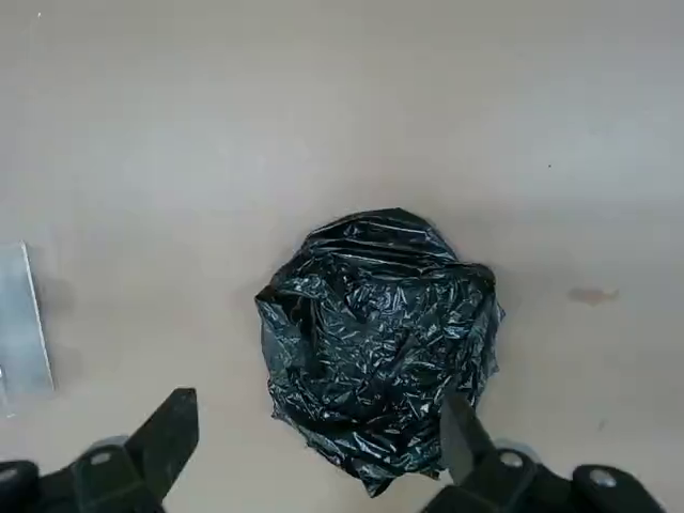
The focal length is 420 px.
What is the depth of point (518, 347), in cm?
60.3
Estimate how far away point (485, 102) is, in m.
0.548
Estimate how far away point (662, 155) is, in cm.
55.1
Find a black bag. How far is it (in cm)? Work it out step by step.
Location: (376, 320)
Endpoints: (305, 438), (454, 252)
Size in pixels = √((454 − 305)² + (438 − 252)²) = 238 px
True size ≈ 33.3 cm
Depth = focal length × true size ÷ size in pixels = 420 × 33.3 ÷ 238 = 58.8 cm
